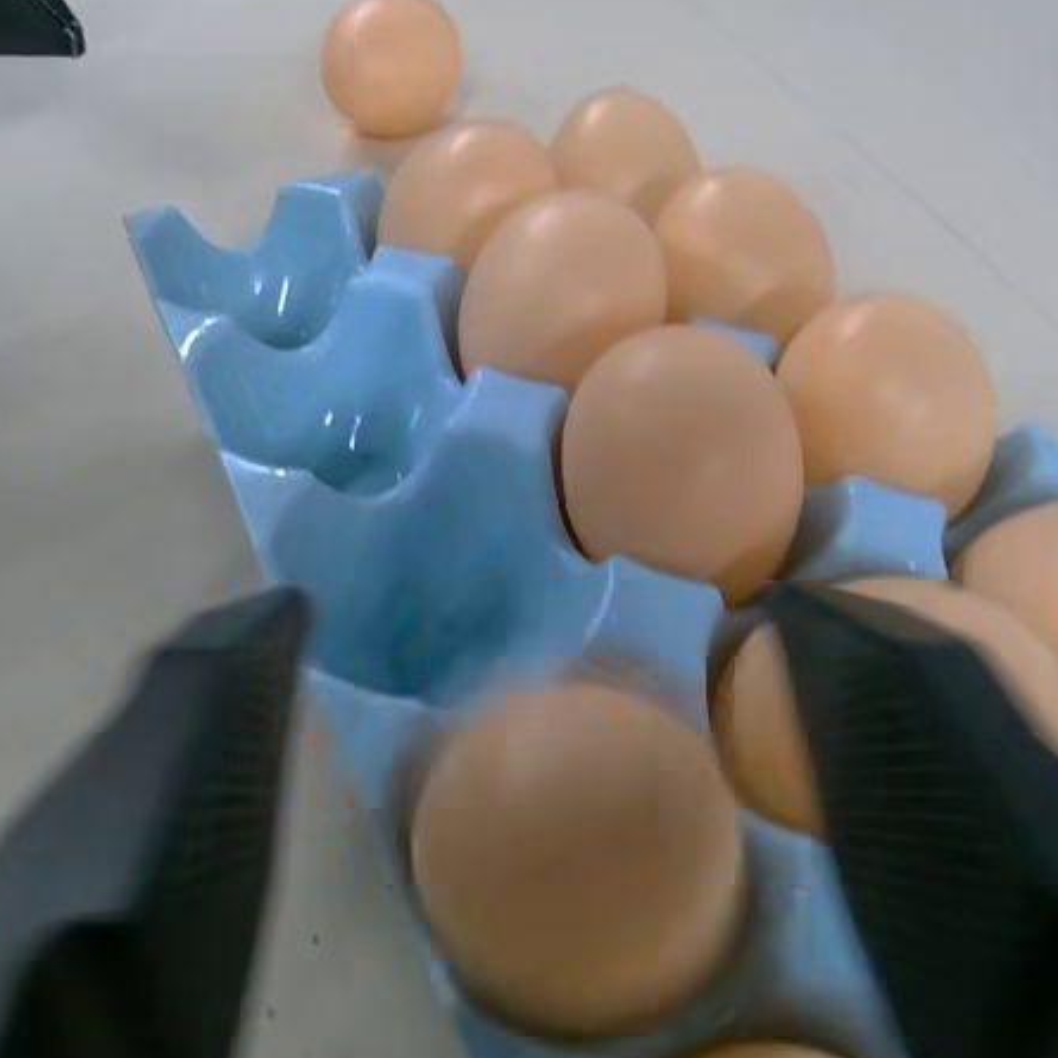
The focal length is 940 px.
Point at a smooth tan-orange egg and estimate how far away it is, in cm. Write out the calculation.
Position in the image: (578, 857)
Opposite edges: (508, 695), (651, 1016)
Apparent size = √((651 - 508)² + (1016 - 695)²) = 351 px
True size ≈ 3.8 cm
Depth = focal length · true size / apparent size = 940 · 3.8 / 351 = 10.2 cm
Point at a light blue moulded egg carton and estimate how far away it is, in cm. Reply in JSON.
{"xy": [367, 531], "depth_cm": 15.5}
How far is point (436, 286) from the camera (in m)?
0.178
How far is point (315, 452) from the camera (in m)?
0.185
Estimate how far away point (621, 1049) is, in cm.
9.8
